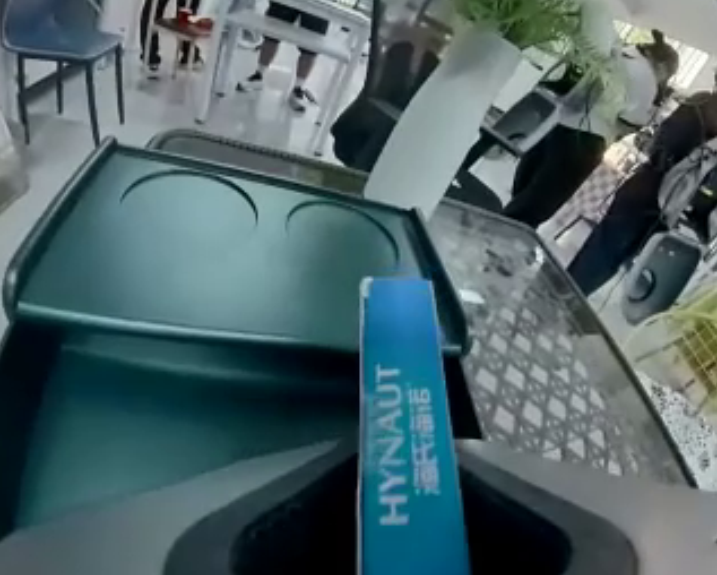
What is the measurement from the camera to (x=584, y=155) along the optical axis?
130.7 centimetres

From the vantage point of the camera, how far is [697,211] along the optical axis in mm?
912

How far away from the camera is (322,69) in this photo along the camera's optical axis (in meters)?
2.666

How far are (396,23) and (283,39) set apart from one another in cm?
99.3

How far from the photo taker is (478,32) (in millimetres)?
259

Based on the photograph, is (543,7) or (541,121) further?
(541,121)

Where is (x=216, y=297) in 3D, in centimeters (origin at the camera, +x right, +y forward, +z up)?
(-7.2, 16.8, -0.5)

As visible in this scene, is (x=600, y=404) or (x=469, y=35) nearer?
(x=469, y=35)

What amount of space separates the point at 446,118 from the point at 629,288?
4.551 feet

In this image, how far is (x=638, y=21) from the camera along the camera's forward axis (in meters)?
2.999

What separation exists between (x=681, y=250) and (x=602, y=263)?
35.8 cm

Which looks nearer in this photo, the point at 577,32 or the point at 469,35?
the point at 577,32

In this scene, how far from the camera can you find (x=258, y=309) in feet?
0.572

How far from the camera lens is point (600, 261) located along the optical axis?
1.314 m

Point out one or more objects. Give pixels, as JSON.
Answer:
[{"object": "bandage box", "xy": [403, 417]}, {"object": "open box", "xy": [114, 417]}]

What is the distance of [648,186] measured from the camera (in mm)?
1050

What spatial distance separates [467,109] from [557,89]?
1.456m

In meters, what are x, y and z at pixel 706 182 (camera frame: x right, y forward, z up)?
(1.270, 0.848, 0.383)
